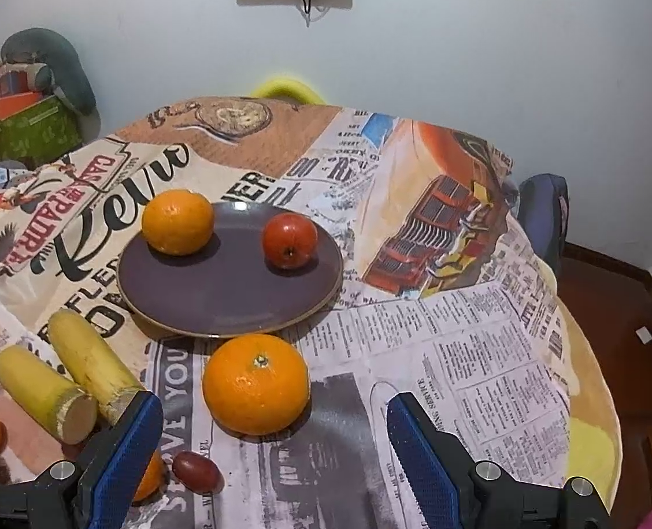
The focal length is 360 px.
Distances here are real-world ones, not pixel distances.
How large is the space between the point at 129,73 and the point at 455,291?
1.550 meters

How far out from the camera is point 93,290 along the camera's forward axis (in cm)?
26.8

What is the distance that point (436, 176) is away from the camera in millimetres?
460

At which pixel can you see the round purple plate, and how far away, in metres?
(225, 295), 0.280 metres

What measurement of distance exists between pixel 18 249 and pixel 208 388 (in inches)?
12.05

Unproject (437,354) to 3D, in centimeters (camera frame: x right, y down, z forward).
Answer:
(8.6, 6.5, 25.7)

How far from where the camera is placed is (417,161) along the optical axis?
48.1 centimetres

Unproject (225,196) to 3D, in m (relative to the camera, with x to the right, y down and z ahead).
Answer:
(-0.118, -0.084, 0.415)

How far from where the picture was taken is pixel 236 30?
1.110m

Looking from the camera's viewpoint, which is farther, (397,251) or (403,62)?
(403,62)

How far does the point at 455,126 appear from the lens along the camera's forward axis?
4.141ft

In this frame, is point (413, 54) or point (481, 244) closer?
point (481, 244)

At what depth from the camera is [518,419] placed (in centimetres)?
21.9

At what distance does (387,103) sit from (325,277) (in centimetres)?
116.3

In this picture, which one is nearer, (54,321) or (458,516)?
(458,516)

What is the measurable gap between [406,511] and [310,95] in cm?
133.3

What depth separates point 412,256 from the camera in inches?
13.54

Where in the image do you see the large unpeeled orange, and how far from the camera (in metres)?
[255,383], 0.182 metres

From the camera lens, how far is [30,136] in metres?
1.030
